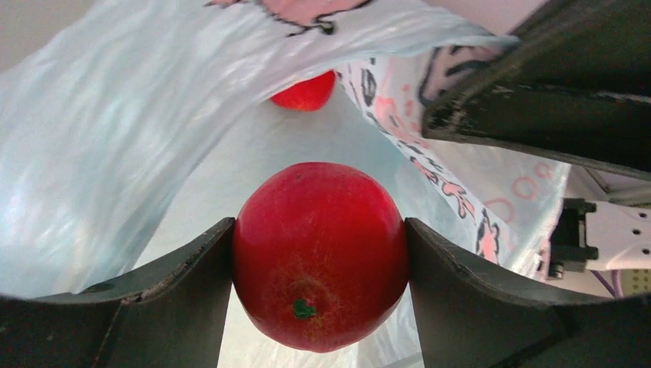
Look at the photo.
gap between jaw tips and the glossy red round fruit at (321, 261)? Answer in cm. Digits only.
4
